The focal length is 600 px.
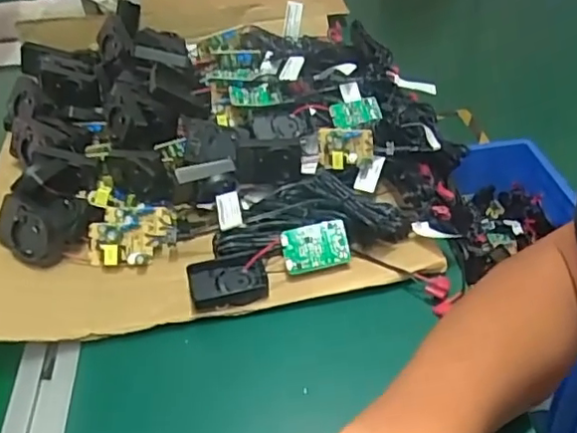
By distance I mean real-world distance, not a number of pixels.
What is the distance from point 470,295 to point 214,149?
0.937 feet

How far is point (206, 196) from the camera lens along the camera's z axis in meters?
0.542

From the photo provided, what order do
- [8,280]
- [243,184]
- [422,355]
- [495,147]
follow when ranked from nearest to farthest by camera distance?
1. [422,355]
2. [8,280]
3. [243,184]
4. [495,147]

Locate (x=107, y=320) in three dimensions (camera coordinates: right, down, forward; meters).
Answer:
(-0.133, 0.077, 0.468)

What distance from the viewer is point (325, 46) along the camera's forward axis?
2.079 feet

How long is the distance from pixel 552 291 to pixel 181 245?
306 mm

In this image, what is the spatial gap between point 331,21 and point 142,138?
0.380 meters

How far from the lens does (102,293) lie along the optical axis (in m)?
0.495

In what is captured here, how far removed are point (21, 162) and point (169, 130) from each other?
0.140 metres

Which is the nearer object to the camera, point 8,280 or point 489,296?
point 489,296

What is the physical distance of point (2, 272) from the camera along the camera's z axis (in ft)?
1.613

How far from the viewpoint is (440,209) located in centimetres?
52.8

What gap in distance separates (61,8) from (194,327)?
2.018 feet

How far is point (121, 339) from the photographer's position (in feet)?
1.509

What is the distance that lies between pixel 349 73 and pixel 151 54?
200 millimetres

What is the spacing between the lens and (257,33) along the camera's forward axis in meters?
0.667

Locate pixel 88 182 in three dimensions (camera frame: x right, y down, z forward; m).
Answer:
(-0.182, -0.032, 0.570)

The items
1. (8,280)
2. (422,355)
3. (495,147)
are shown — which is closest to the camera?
(422,355)

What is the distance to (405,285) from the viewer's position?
478mm

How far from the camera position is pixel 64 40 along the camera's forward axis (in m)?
0.739

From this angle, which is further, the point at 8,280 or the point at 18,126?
the point at 18,126

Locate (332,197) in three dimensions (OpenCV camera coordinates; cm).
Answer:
(3.8, -1.6, 50.8)

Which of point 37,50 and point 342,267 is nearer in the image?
point 342,267
